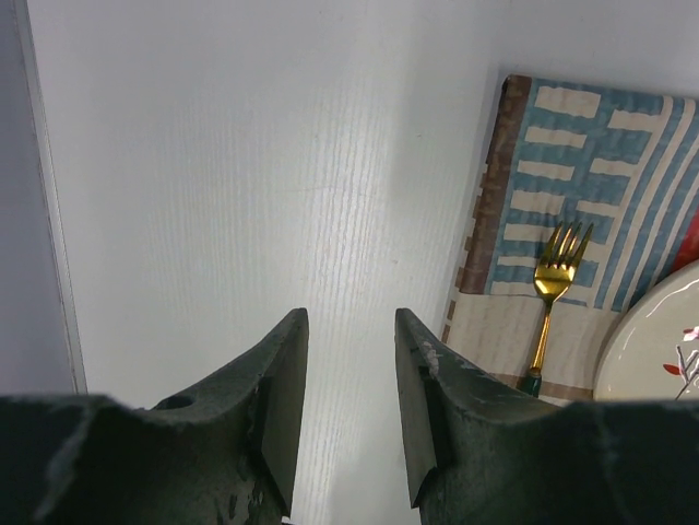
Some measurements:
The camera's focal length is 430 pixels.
[request] The gold fork sideways from the fingers: how far?
[a] right by 13cm [b] left by 13cm
[reply] a
[request] What's the spacing between the jaw tips and the placemat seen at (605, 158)?
[a] 18cm [b] 9cm
[reply] a
[request] Where's the plate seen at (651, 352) relative to the claw, left or right?
[a] right [b] left
[reply] a
[request] How much reach is still needed along the approach axis to get level with the gold fork?
[a] 17cm [b] 9cm [c] 24cm [d] 12cm
[reply] b
